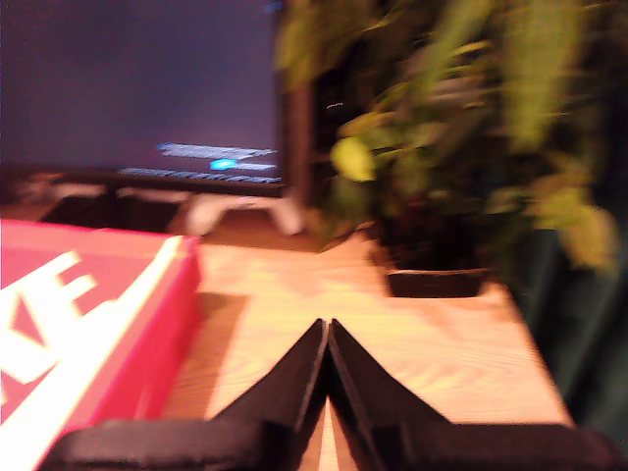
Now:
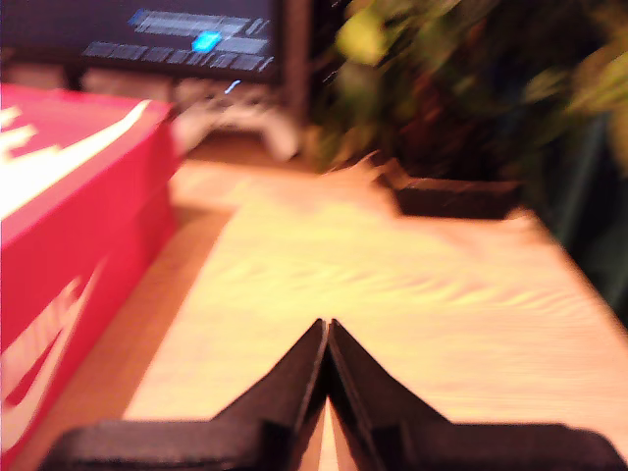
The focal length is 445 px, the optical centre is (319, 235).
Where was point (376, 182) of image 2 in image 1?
[369, 259]
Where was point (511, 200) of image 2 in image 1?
[484, 278]
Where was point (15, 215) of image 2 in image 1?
[97, 380]
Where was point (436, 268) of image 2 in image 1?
[419, 352]
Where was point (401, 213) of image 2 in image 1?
[391, 293]
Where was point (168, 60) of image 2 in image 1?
[190, 176]
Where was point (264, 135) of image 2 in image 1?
[272, 214]
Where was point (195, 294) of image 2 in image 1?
[222, 390]
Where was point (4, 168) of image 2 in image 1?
[78, 323]
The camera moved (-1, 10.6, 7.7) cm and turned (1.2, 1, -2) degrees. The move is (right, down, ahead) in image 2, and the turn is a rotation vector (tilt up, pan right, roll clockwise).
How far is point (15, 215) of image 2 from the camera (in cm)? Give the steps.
Same point in image 1: (97, 380)
Lens distortion: small
With the camera's turn undone = (97, 380) rotated by (-1.2, -1, 2) degrees = (80, 384)
Shift in y = 384 - 215 = 169 px
Pixels from centre = 384 - 235 = 149 px
Depth = (focal length × move down - pixels from centre × move ahead) / shift = (445 × 10.6 - 149 × 7.7) / 169 = (4717 - 1147.3) / 169 = 3569.7 / 169 = 21.1 cm
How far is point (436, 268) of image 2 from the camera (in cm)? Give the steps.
Same point in image 1: (419, 352)
Lens distortion: small
With the camera's turn undone = (419, 352) rotated by (-1.2, -1, 2) degrees = (407, 365)
Shift in y = 365 - 268 = 97 px
Pixels from centre = 365 - 235 = 130 px
Depth = (focal length × move down - pixels from centre × move ahead) / shift = (445 × 10.6 - 130 × 7.7) / 97 = (4717 - 1001) / 97 = 3716 / 97 = 38.3 cm
